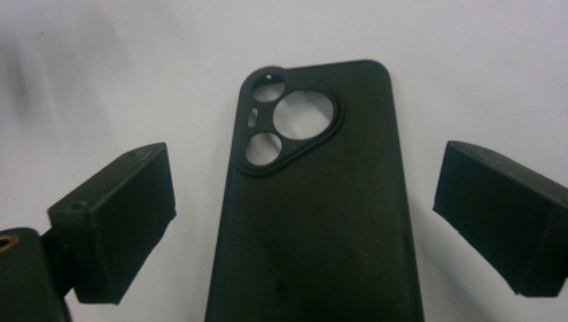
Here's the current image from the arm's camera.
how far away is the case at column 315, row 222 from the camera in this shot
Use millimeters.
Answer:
Approximately 113 mm.
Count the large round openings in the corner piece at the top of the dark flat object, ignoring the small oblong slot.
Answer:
There are three round openings.
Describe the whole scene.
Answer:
A dark phone case lies on a plain, pale surface, with its camera cutouts toward the top left. The black jaws of a gripper reach in from the left and right sides, on either side of the case.
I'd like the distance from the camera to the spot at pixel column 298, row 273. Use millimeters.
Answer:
It's roughly 106 mm from the lens.
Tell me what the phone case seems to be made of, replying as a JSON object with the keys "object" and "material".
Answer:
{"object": "phone case", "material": "plastic or a similar synthetic material"}
